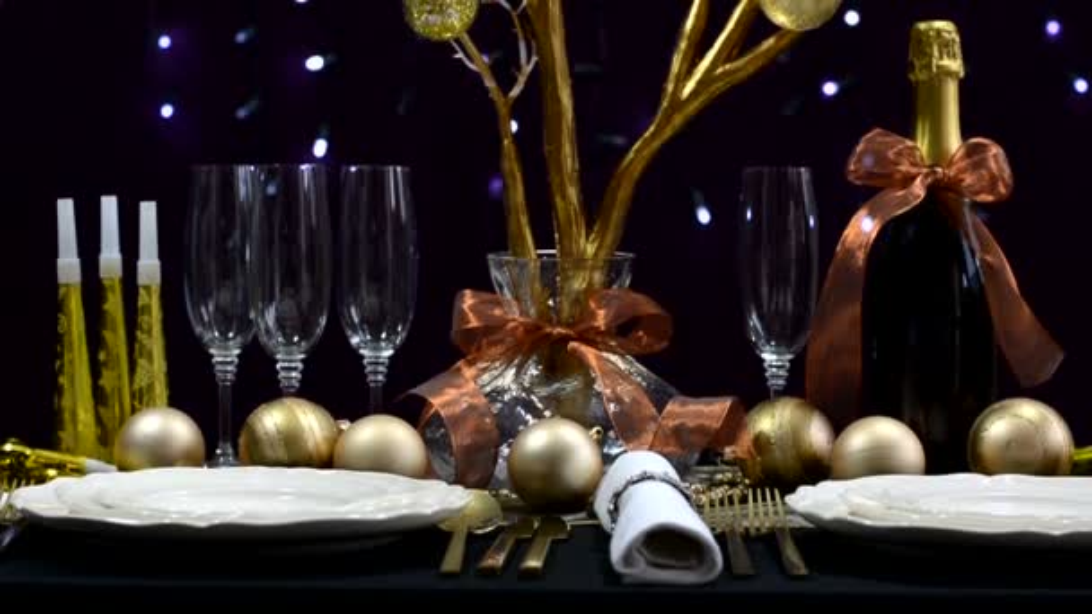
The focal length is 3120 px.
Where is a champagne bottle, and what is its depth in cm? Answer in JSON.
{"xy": [931, 284], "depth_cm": 214.5}
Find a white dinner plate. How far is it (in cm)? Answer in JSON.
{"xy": [243, 503], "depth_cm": 193.6}
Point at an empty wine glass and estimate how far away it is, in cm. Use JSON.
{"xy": [220, 280], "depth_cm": 211.9}
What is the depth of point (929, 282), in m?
2.146
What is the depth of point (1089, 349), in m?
2.647
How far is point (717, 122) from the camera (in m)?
2.610
